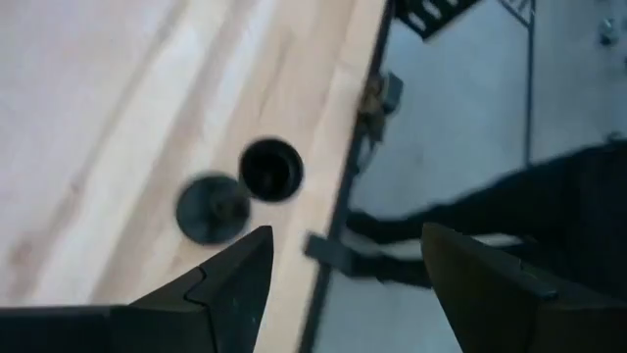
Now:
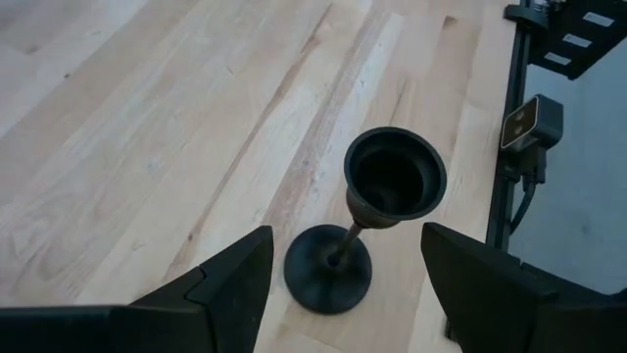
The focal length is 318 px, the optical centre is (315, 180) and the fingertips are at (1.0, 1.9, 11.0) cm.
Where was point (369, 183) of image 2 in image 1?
[255, 168]
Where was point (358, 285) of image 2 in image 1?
[238, 223]
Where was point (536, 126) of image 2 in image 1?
[383, 98]
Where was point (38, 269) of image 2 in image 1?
out of view
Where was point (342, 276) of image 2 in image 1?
[226, 219]
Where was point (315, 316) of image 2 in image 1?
[202, 247]
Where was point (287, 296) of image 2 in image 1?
[179, 234]
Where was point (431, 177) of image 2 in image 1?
[295, 173]
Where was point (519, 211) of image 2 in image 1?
[366, 161]
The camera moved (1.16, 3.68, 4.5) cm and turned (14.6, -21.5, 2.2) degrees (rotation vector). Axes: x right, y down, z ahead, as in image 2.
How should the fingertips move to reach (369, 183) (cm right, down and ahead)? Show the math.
In image 1: (255, 168)
Lens distortion: small
Without the rotation = (255, 168) rotated by (-14.6, 21.5, -2.2) degrees = (378, 251)
Parallax in y = 251 - 183 = 68 px
Pixels from centre = 251 - 180 = 71 px
Depth = (focal length * move down - pixels from centre * move ahead) / parallax = (318 * 3.68 - 71 * 4.5) / 68 = (1170.24 - 319.5) / 68 = 850.74 / 68 = 12.5 cm
Right of the camera = (x - centre x) * depth / focal length = (369 - 315) * 12.5 / 318 = 2.1 cm
Down from the camera = (y - centre y) * depth / focal length = (183 - 180) * 12.5 / 318 = 0.1 cm
Offset = (right, down, depth) - fingertips = (2.1, 0.1, 12.5) - (1.0, 1.9, 11.0) = (1.1, -1.8, 1.5) cm
Would the fingertips close on that exact spot? no
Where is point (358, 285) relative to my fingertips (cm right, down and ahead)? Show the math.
In image 1: (238, 223)
Lens distortion: small
Without the rotation = (238, 223) rotated by (-14.6, 21.5, -2.2) degrees = (362, 310)
Parallax in y = 310 - 285 = 25 px
Pixels from centre = 310 - 180 = 130 px
Depth = (focal length * move down - pixels from centre * move ahead) / parallax = (318 * 3.68 - 130 * 4.5) / 25 = (1170.24 - 585) / 25 = 585.24 / 25 = 23.4 cm
Right of the camera = (x - centre x) * depth / focal length = (358 - 315) * 23.4 / 318 = 3.2 cm
Down from the camera = (y - centre y) * depth / focal length = (285 - 180) * 23.4 / 318 = 7.7 cm
Offset = (right, down, depth) - fingertips = (3.2, 7.7, 23.4) - (1.0, 1.9, 11.0) = (2.2, 5.8, 12.4) cm
Would the fingertips close on that exact spot? no
